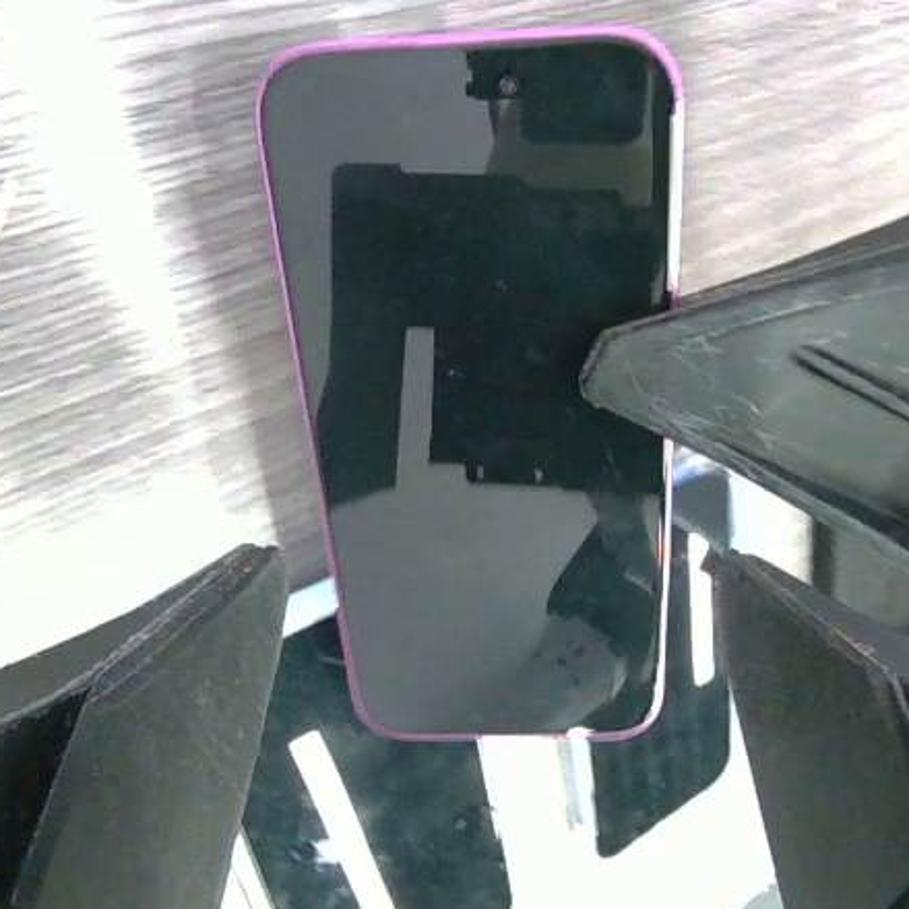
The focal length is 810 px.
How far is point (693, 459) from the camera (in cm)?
25.7
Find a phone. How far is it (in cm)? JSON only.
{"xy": [472, 189], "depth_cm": 13.5}
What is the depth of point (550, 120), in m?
0.131
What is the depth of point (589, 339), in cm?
14.6
